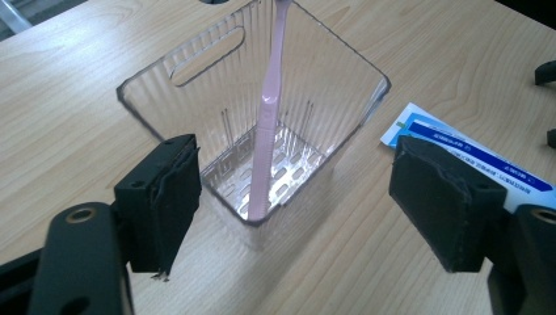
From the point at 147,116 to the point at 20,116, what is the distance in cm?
19.1

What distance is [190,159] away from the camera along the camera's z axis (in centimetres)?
9.5

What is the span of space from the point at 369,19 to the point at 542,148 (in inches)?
8.71

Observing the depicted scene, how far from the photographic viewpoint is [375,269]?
0.210m

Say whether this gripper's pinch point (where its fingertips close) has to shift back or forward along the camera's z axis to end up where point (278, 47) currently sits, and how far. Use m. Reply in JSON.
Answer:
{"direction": "forward", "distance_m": 0.057}

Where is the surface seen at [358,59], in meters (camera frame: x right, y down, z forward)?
(0.045, -0.054, 0.158)

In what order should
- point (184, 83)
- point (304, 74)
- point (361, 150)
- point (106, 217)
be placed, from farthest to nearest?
point (361, 150), point (304, 74), point (184, 83), point (106, 217)

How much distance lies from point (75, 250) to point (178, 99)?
0.115 meters

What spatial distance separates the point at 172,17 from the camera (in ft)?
1.042

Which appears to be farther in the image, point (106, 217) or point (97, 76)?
point (97, 76)

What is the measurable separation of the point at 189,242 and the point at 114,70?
0.623 feet

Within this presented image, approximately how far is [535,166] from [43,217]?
41.6 cm

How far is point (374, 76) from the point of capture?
0.515ft

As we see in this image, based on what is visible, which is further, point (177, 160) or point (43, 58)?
point (43, 58)

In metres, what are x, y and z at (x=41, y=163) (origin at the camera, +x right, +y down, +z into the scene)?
(-0.194, 0.005, 0.232)

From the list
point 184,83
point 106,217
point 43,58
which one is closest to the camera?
point 106,217

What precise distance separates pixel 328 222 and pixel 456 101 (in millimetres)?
187

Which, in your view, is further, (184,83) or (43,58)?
(43,58)

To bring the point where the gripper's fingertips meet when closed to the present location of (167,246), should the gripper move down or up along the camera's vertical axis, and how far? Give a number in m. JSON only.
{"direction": "down", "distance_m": 0.023}

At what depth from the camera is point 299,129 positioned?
0.816 ft

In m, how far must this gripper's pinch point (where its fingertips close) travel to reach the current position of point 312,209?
0.124

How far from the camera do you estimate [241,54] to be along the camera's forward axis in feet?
0.596

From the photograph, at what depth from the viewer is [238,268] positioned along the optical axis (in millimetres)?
205

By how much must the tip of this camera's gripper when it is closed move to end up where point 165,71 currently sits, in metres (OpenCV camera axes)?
(-0.067, -0.045, 0.032)

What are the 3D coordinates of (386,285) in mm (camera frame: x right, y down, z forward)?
(78, 93, 206)

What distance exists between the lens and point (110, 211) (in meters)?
0.073

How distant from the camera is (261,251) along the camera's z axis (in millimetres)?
211
